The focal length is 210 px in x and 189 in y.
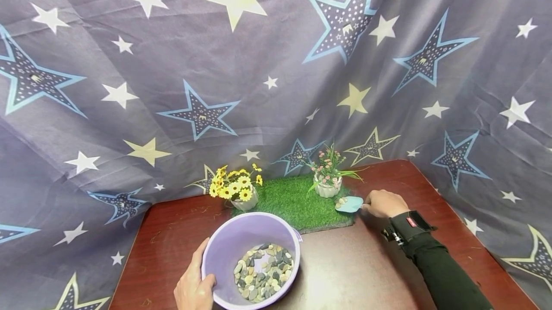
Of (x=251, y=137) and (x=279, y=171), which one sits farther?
(x=279, y=171)

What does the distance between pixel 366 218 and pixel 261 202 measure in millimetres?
338

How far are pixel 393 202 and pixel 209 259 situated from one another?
0.44 m

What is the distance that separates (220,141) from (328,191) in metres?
0.37

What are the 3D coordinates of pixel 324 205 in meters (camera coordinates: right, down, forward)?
(0.127, 0.183, 0.689)

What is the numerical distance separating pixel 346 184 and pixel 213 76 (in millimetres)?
559

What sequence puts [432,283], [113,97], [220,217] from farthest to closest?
1. [220,217]
2. [113,97]
3. [432,283]

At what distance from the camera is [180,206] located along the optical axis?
2.554ft

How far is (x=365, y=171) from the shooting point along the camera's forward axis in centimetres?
78.1

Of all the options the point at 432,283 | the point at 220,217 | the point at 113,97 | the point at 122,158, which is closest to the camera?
the point at 432,283

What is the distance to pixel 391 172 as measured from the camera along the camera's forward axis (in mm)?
763

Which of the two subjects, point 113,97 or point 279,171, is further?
point 279,171

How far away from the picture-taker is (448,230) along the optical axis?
0.58m

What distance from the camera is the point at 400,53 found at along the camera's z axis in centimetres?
45.0

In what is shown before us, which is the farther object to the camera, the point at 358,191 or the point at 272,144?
the point at 358,191

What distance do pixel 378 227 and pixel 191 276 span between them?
49.8 cm

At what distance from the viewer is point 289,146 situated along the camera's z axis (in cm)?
64.6

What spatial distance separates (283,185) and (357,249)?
315 millimetres

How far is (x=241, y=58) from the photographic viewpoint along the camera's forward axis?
1.431 ft

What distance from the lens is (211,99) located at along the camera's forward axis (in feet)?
1.62

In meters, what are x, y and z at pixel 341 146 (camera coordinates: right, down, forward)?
(0.181, -0.033, 0.688)

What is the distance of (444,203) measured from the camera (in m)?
0.65

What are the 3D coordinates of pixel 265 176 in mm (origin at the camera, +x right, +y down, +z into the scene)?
(-72, 83, 754)
